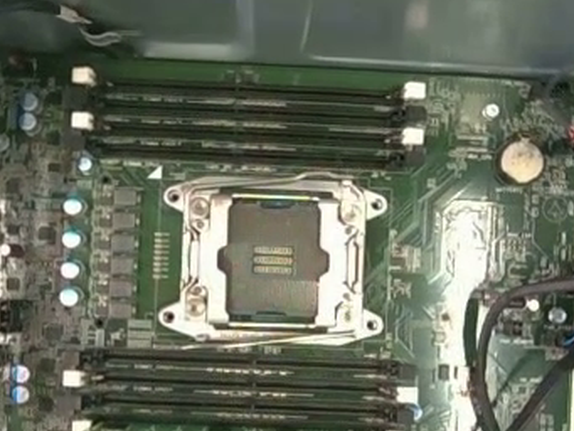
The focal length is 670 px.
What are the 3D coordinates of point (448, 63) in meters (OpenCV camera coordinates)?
(0.074, -0.070, 0.315)

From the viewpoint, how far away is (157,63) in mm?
317

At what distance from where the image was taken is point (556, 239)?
0.318 metres

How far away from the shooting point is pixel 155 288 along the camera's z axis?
1.006ft

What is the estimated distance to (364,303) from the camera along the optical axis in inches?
12.16

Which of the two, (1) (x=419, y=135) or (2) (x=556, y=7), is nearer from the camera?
(2) (x=556, y=7)

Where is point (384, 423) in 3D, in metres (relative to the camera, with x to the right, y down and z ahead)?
(0.045, 0.096, 0.300)

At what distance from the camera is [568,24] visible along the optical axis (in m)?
0.263

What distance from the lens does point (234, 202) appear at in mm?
310

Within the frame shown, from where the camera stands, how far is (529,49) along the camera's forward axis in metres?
0.293

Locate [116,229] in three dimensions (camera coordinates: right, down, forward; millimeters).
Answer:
(-79, 7, 306)

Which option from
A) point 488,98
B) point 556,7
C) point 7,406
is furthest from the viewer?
point 488,98

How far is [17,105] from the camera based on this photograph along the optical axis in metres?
0.313

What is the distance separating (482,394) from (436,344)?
0.100 ft

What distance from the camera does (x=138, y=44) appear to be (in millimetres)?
308

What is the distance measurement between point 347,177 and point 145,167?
9.4 cm

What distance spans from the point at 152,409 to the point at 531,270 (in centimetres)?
19.0

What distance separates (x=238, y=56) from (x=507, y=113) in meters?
0.130

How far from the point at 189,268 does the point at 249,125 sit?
0.072m

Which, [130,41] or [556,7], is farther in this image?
[130,41]

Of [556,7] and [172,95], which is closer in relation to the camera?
[556,7]

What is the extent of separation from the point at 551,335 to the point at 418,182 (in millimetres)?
95

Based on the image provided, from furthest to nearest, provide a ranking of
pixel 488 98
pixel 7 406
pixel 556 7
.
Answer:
pixel 488 98 → pixel 7 406 → pixel 556 7
